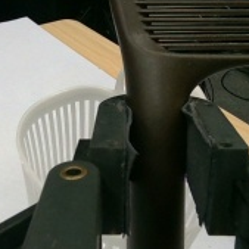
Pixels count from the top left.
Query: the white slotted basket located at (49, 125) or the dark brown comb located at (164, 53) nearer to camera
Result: The dark brown comb
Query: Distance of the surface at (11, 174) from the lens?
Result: 29.9 centimetres
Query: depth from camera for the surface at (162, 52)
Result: 9.2 centimetres
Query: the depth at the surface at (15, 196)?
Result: 28.2 centimetres
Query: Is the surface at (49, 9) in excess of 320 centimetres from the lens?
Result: No
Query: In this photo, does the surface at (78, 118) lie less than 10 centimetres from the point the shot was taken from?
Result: No
